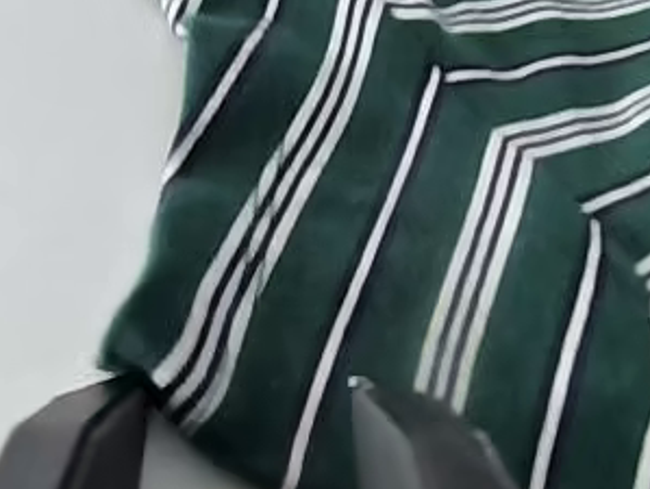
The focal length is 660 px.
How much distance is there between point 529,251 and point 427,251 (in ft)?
0.07

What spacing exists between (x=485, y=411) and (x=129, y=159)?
0.08 meters

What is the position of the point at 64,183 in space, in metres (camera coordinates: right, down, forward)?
(-0.049, -0.012, 0.119)

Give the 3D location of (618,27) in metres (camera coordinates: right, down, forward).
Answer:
(0.073, -0.054, 0.190)

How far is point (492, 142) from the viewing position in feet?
0.47

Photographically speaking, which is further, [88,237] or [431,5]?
[431,5]

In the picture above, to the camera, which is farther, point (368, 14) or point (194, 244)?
point (368, 14)

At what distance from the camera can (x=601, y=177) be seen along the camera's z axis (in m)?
0.15

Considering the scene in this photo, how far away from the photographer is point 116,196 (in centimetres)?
12.3

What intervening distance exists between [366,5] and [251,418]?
0.320ft

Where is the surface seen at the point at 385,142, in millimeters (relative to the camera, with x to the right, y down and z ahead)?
(11, -19, 133)

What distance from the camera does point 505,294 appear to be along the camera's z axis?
12.2 cm

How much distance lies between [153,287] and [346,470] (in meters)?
0.04

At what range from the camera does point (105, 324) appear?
10.4 centimetres

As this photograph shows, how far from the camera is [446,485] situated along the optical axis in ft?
0.22

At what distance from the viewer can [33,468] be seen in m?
0.06

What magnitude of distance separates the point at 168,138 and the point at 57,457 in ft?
0.27

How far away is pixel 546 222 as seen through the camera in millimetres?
133

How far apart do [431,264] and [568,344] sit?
27 mm

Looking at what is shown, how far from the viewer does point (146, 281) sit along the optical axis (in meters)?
0.10
